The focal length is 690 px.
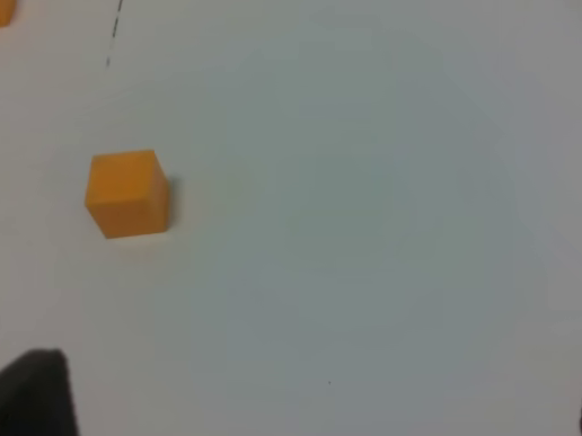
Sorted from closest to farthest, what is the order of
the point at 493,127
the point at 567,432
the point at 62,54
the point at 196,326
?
the point at 567,432 → the point at 196,326 → the point at 493,127 → the point at 62,54

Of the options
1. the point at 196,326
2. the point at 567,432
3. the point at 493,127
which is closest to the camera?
the point at 567,432

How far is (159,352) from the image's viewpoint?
1.250 ft

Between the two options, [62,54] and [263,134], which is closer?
[263,134]

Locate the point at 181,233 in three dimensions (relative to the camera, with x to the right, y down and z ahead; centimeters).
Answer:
(-6.8, 1.0, 42.9)

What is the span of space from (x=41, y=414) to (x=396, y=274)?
308mm

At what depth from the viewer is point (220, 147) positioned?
0.472m

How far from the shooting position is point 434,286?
393 mm

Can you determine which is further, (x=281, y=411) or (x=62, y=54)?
(x=62, y=54)

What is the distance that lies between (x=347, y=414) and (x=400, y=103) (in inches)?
9.09

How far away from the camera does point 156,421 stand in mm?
357

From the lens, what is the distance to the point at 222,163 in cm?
46.2

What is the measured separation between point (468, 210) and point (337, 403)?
0.149 metres

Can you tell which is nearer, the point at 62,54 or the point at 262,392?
the point at 262,392

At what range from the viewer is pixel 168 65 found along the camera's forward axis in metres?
0.528

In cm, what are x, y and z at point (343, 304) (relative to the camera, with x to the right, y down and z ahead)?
(3.0, 4.9, 39.0)

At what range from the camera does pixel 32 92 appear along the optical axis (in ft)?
1.706

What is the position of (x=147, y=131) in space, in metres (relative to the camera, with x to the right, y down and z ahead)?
(-0.102, -0.062, 0.487)

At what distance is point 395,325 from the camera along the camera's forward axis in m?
0.380

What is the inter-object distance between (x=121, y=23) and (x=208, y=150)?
169mm

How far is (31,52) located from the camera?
549 millimetres

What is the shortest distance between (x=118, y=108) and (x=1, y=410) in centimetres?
42.9

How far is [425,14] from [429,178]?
0.570ft
